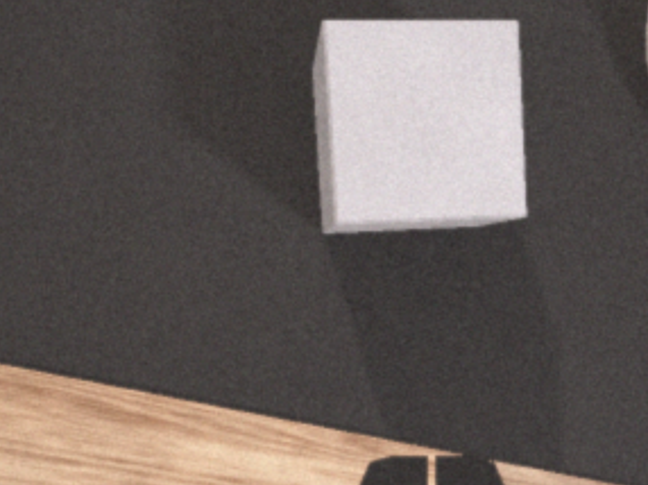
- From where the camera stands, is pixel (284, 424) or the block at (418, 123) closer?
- The block at (418, 123)
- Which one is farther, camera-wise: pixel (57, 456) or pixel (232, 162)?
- Pixel (57, 456)
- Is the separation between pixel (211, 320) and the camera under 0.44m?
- Yep
